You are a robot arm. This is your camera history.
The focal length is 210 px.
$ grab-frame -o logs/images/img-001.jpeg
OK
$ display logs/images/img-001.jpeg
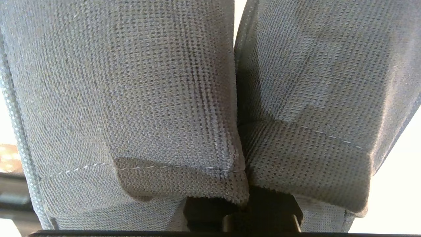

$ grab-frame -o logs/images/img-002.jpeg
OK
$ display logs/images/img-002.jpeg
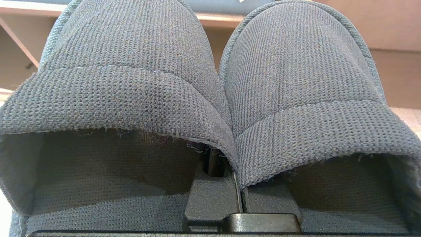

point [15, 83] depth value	85 centimetres.
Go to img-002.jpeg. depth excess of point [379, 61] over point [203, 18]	50 centimetres.
